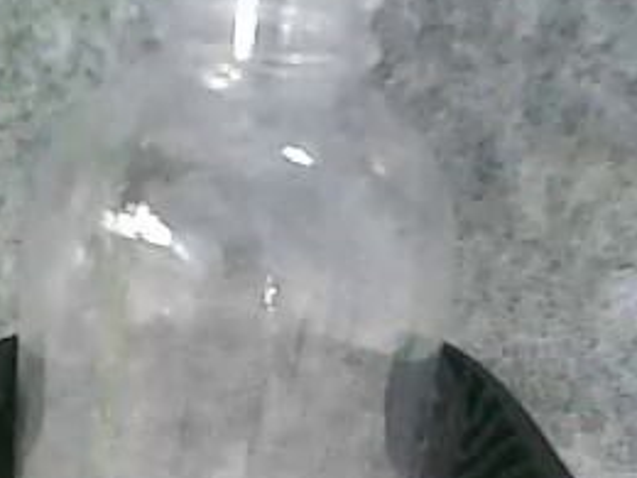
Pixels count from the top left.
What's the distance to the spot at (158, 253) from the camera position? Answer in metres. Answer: 0.12 metres
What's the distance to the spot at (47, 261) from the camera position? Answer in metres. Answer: 0.12 metres
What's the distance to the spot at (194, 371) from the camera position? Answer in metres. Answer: 0.12 metres
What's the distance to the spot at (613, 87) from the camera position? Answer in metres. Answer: 0.12 metres
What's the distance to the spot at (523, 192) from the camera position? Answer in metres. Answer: 0.13 metres
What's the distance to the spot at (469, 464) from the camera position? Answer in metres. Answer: 0.11 metres
